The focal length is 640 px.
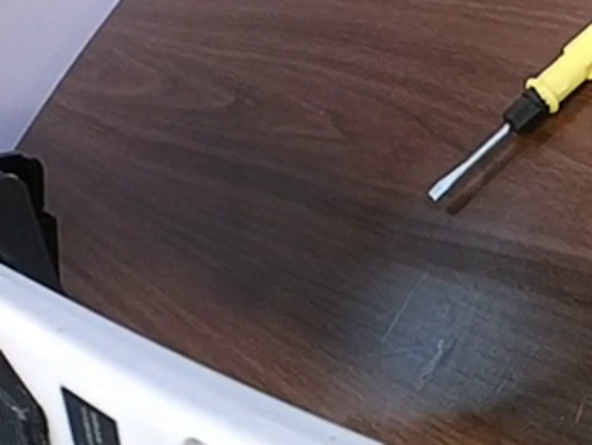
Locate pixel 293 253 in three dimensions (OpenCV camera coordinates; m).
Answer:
(-0.001, 0.016, 0.321)

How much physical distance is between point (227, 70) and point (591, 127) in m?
0.249

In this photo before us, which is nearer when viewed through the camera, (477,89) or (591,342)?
(591,342)

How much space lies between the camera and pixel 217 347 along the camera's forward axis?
0.320 meters

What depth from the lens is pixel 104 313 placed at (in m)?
0.379

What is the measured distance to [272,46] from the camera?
0.412 meters

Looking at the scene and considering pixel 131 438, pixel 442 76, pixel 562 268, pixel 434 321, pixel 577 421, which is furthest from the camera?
pixel 442 76

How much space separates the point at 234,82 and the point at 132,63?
137 millimetres

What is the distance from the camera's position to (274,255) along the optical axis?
327 millimetres

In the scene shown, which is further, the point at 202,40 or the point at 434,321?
the point at 202,40

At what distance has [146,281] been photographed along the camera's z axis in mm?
372

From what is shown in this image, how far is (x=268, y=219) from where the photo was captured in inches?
13.42

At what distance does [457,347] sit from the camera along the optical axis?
25.2cm

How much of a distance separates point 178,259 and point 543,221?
205mm

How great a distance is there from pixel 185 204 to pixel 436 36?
176 mm

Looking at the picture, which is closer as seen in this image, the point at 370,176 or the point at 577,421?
the point at 577,421

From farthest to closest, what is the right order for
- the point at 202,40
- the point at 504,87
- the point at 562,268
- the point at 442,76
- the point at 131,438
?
the point at 202,40 > the point at 442,76 > the point at 504,87 > the point at 562,268 > the point at 131,438

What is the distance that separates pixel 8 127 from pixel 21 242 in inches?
19.24

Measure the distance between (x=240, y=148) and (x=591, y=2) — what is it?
0.706 feet

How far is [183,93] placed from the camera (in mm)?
441

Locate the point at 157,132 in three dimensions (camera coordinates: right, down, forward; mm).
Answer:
(-97, -62, 436)

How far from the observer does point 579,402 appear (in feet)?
0.701

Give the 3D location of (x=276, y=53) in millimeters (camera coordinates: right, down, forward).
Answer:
(-14, -109, 407)
